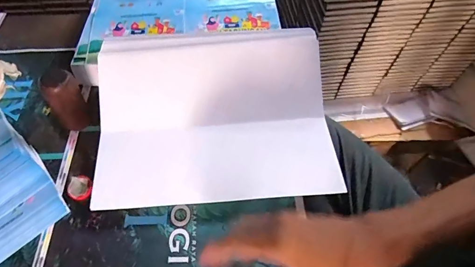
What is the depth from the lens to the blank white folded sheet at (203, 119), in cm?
44.5
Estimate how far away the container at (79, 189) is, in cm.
42.4
